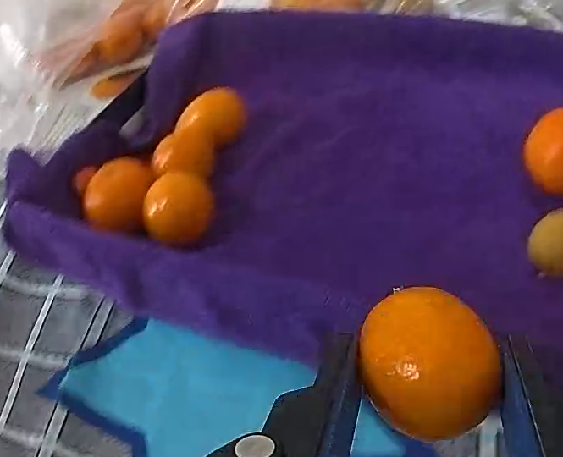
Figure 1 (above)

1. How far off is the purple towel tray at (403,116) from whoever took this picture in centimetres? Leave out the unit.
27.6
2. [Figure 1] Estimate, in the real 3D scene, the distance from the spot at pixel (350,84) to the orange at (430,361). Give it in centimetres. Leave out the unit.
24.0
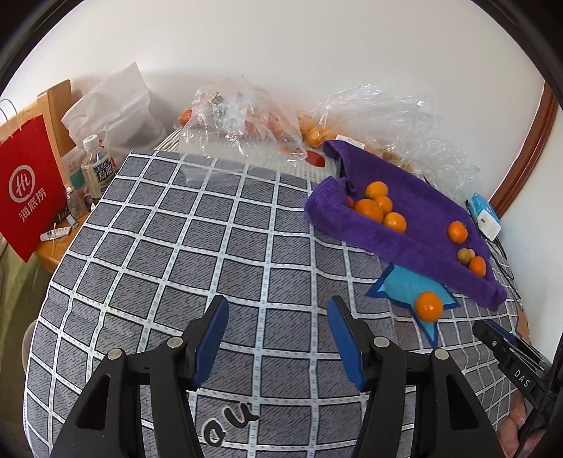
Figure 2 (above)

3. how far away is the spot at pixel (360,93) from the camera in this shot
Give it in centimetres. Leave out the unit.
32.4
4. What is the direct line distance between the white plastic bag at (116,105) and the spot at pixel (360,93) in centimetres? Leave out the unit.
47.6
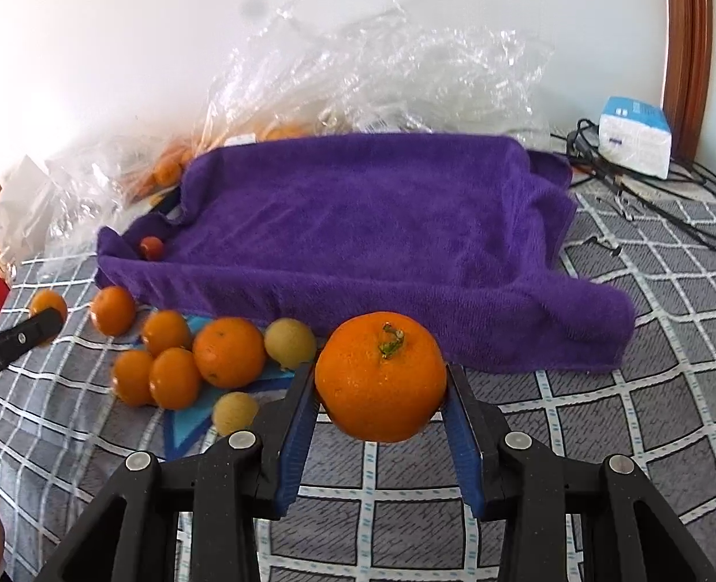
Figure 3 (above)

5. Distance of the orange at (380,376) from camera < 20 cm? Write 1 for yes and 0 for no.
1
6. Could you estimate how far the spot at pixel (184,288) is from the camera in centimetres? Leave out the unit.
21.8
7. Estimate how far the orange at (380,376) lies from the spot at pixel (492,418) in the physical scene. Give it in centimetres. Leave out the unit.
3.2
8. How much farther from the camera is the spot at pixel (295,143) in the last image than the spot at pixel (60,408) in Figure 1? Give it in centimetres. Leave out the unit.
14.3
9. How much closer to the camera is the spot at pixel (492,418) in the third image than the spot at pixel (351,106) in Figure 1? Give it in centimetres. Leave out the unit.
20.9
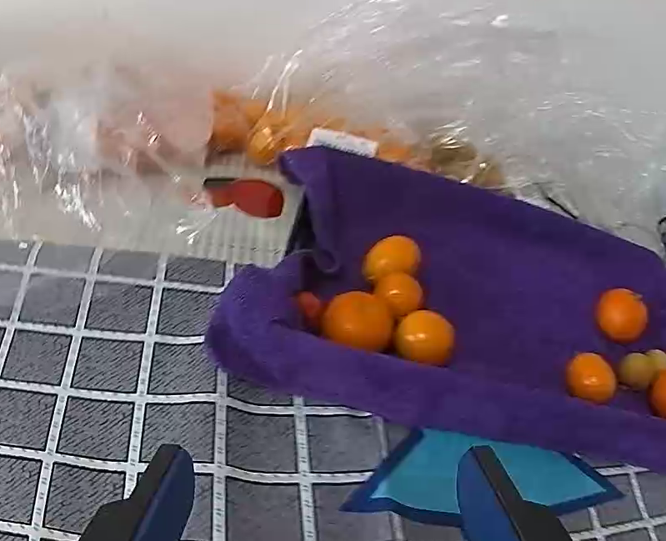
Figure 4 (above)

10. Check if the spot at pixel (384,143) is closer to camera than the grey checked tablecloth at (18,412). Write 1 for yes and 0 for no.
0
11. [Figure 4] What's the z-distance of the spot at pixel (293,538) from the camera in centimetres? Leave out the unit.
20.7
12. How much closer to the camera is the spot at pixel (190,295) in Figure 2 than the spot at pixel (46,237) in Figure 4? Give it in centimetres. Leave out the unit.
13.2
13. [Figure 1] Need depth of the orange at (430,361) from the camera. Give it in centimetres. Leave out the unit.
10.0
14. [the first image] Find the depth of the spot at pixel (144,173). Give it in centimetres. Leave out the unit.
25.5
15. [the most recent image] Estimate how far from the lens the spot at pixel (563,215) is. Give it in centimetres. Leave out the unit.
43.6
